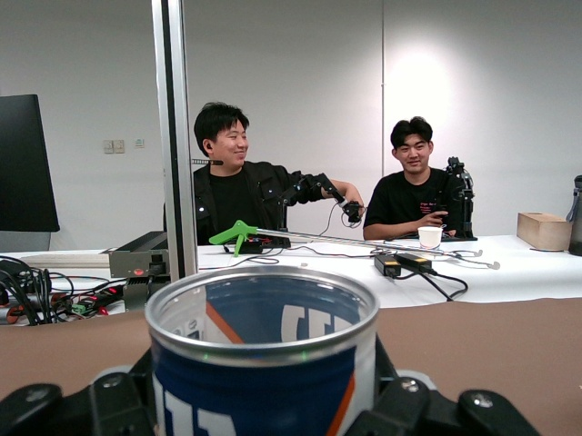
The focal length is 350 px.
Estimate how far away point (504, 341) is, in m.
0.52
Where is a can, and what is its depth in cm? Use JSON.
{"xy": [264, 350], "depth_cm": 9.6}
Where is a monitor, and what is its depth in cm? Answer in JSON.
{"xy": [27, 199], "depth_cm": 83.4}
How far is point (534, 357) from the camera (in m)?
0.48
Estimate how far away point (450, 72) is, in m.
3.43
